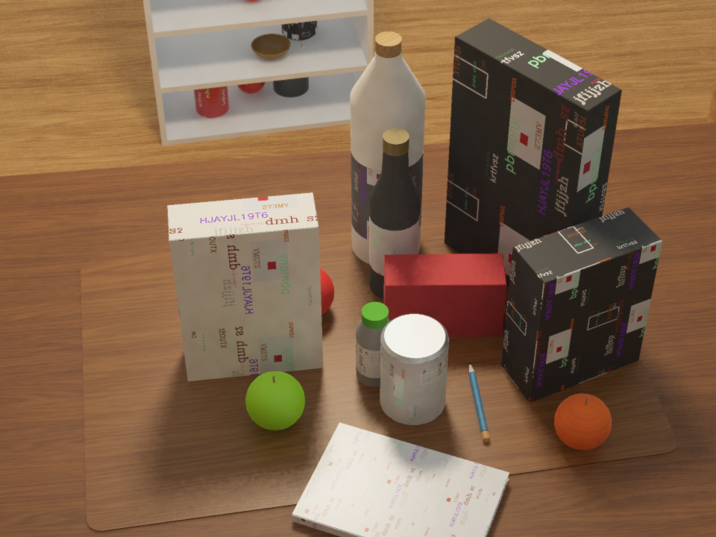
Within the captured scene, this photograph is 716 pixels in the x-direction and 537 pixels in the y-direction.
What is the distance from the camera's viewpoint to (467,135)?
5.205 feet

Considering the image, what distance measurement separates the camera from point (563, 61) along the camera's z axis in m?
1.479

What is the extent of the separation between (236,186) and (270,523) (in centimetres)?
56.1

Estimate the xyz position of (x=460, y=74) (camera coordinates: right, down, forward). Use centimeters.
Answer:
(11.8, -22.3, 154.2)

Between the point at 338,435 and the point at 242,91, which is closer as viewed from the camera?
the point at 338,435

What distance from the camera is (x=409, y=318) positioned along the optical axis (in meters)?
1.476

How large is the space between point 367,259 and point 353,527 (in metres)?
0.417

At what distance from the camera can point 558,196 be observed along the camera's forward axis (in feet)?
4.971

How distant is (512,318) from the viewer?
4.930 feet

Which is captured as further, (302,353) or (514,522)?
(302,353)

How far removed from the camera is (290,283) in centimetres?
147.2

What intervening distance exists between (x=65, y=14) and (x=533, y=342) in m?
2.514

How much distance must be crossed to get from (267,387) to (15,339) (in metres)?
0.345

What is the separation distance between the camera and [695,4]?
3670 millimetres

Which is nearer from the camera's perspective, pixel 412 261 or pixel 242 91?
pixel 412 261

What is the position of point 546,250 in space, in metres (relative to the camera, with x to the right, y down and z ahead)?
(0.202, -0.020, 1.438)

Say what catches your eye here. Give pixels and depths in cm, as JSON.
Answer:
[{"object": "can", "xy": [413, 369], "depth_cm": 143.9}, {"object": "book", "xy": [397, 490], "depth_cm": 142.6}]

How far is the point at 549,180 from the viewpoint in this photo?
151.3cm
